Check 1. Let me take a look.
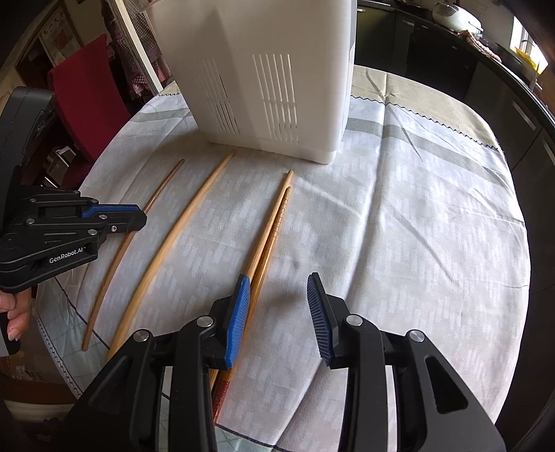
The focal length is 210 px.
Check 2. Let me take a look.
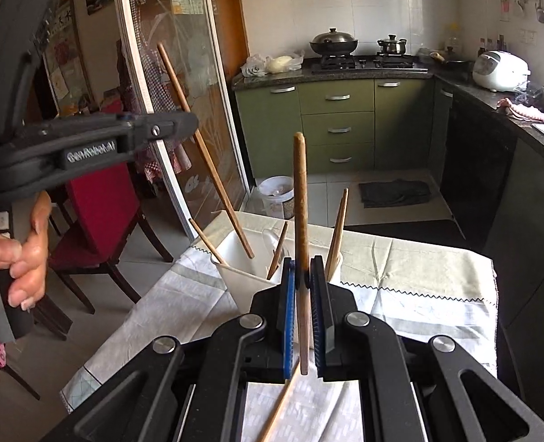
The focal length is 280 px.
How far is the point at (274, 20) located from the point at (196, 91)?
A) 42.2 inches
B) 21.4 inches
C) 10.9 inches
A)
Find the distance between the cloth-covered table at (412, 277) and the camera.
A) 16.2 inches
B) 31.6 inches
A)
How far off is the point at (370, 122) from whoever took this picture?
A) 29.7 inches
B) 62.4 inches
B)
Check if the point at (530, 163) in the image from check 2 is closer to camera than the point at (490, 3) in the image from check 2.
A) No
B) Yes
B)
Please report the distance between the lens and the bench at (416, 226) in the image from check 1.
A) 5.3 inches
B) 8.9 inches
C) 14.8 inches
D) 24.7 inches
A)
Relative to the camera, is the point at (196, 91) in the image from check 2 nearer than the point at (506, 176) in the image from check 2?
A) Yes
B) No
B)
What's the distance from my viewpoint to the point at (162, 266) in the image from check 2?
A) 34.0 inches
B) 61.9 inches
B)
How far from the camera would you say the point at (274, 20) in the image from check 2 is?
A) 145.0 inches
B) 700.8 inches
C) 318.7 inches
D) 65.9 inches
D)
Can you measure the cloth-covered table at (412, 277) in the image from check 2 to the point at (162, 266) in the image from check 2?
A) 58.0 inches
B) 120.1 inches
A)
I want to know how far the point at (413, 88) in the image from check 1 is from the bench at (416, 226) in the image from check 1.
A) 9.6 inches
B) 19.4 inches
A)
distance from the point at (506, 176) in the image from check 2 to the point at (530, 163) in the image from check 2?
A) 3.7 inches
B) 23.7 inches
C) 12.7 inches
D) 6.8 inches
D)
